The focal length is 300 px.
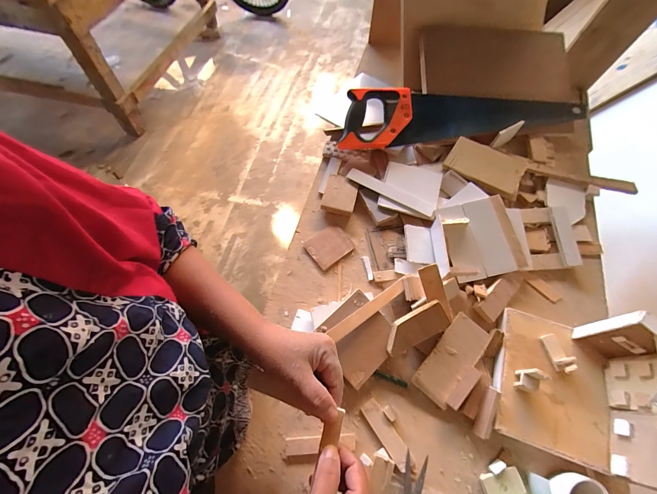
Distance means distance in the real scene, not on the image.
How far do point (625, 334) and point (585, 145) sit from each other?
45.1 centimetres

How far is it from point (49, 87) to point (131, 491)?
7.645 ft

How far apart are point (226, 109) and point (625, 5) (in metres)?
1.87

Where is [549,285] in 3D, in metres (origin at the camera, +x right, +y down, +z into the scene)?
(0.372, 0.065, 0.498)

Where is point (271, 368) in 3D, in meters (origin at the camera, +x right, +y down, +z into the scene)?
(-0.060, 0.127, 0.311)

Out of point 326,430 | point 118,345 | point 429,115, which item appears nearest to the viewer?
point 118,345

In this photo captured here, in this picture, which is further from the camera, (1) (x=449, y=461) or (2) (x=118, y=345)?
(1) (x=449, y=461)

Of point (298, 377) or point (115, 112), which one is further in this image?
point (115, 112)

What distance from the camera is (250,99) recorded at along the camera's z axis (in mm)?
1937

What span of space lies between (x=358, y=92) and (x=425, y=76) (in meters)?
0.17

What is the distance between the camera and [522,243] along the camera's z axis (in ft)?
1.64

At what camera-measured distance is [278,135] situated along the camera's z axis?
1.78m

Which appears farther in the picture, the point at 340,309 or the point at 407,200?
the point at 407,200

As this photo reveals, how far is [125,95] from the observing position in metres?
1.57

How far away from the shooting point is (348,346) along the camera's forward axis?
0.43 metres

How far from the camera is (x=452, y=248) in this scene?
19.25 inches

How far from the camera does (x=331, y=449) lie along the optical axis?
297 millimetres

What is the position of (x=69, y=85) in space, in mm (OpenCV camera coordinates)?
(-1724, -1076, 1970)

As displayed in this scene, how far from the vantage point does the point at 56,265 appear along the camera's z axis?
0.20 metres

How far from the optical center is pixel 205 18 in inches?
85.25

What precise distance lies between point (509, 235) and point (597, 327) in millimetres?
170

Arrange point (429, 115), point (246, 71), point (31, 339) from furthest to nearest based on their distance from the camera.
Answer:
point (246, 71), point (429, 115), point (31, 339)

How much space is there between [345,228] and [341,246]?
0.05 m
